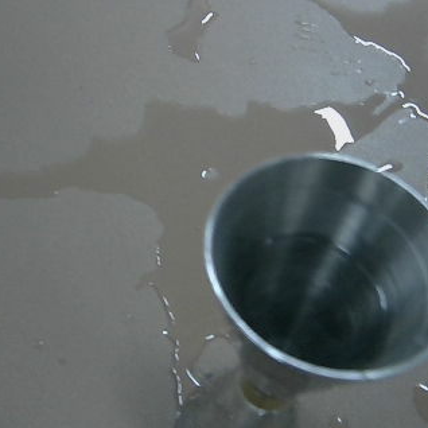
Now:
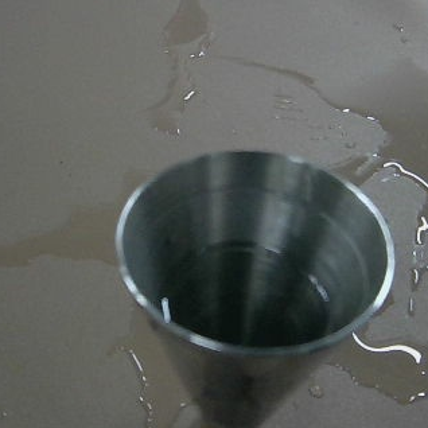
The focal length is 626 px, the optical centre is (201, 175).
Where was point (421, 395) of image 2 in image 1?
hidden
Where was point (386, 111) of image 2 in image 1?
[406, 45]
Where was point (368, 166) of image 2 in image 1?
[386, 106]
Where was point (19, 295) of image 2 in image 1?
[48, 227]
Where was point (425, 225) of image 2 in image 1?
out of view
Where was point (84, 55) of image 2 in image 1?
out of view
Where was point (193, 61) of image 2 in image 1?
out of view
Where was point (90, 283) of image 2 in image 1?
[116, 217]
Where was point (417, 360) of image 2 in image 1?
hidden
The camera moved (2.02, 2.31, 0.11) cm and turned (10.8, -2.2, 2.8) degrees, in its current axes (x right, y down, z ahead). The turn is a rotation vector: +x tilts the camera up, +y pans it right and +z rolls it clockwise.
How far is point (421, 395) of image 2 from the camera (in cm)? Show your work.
In image 1: hidden, so can't triangulate
Estimated depth ≈ 21.2 cm
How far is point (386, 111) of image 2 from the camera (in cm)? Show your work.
In image 1: (406, 45)
Lens distortion: small
Without the rotation = (406, 45) rotated by (-10.8, 2.2, -2.8) degrees = (424, 154)
Disparity in y = 154 − 111 = 43 px
Pixels from centre = 154 − 175 = -21 px
Depth = (focal length × move down − pixels from centre × move ahead) / disparity = (626 × 2.31 − (-21) × 0.11) / 43 = (1446.06 − (-2.31)) / 43 = 1448.37 / 43 = 33.7 cm
